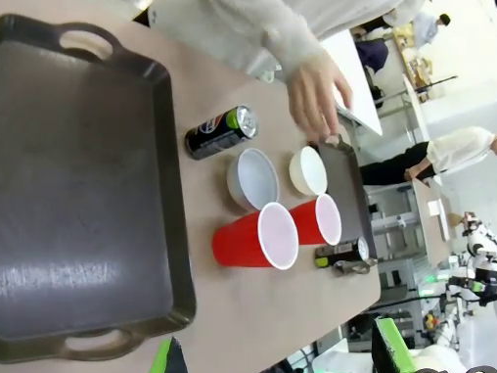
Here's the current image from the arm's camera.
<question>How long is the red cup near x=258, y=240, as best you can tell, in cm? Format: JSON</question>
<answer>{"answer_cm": 12.8}</answer>
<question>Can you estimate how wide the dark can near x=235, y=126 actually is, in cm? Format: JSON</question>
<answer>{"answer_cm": 4.9}</answer>
